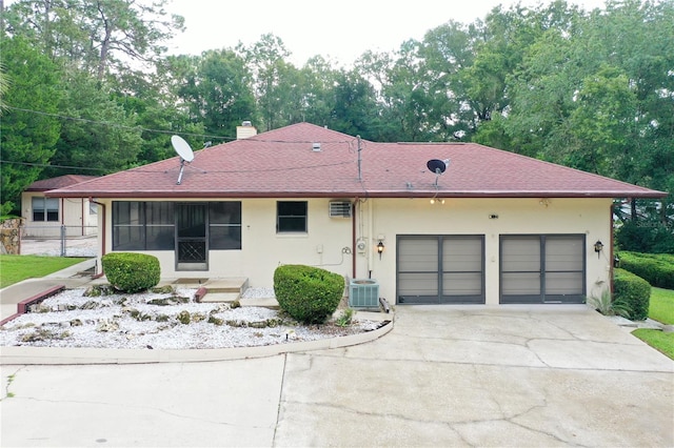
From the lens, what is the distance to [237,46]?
3891 centimetres

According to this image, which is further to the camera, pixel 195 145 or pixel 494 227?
pixel 195 145

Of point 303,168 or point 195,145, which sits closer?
point 303,168

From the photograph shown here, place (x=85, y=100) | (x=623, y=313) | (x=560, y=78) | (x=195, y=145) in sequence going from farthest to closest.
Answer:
(x=195, y=145), (x=85, y=100), (x=560, y=78), (x=623, y=313)

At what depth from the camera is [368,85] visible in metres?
34.8

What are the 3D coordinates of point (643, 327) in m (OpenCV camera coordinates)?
(6.48, 2.19, 9.01)

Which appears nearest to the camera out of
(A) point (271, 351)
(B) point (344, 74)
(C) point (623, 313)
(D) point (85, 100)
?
(A) point (271, 351)

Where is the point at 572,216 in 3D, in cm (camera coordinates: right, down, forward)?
(572, -19, 1038)

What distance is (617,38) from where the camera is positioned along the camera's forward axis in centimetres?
1955

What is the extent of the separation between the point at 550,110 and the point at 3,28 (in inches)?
1313

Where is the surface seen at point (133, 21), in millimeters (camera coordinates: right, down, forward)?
(-15679, -15598, 32844)

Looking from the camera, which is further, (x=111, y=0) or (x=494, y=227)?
(x=111, y=0)

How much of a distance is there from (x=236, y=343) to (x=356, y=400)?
237cm

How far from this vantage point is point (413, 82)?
35.4 meters

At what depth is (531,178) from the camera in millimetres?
11031

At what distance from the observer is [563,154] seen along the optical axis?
861 inches

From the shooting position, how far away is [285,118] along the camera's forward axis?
36688 millimetres

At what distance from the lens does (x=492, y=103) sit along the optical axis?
3138 cm

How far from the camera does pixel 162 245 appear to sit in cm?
1053

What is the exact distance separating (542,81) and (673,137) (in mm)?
6151

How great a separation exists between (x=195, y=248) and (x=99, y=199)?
2.47 metres

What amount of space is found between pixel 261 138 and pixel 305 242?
5.09 m

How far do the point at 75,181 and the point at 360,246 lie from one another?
18.6 metres
